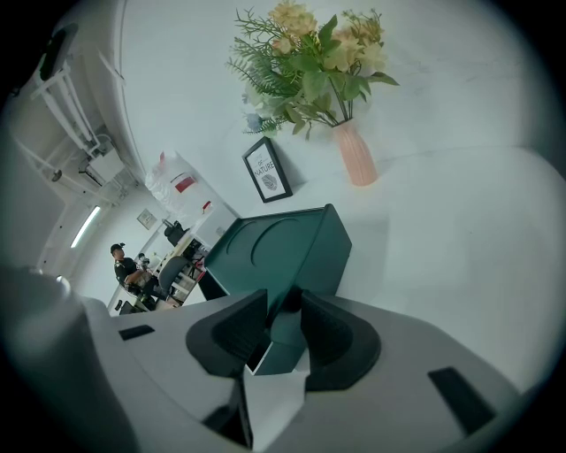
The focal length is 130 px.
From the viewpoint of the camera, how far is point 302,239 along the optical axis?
143 millimetres

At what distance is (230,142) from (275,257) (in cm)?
50.2

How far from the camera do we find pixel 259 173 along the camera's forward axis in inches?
18.40

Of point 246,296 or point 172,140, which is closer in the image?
point 246,296

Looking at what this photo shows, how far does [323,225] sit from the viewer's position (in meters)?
0.13

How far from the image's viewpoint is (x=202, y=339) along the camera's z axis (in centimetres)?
4.2

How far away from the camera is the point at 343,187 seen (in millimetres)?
293

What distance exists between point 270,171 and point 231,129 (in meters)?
0.21

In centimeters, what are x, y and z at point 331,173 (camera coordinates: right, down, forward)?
(14.0, -14.5, 36.7)

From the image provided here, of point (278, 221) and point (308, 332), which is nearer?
point (308, 332)

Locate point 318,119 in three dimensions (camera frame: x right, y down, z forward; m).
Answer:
(0.068, -0.199, 0.217)

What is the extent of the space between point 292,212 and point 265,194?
0.34m

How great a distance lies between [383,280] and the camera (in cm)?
12.5

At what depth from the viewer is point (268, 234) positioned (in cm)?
19.5

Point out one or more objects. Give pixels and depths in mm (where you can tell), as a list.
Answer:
- green box [281, 241]: 157 mm
- white table [451, 257]

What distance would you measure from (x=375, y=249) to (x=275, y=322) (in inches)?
5.88

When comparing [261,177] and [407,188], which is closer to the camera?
[407,188]

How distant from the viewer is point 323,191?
0.33 m
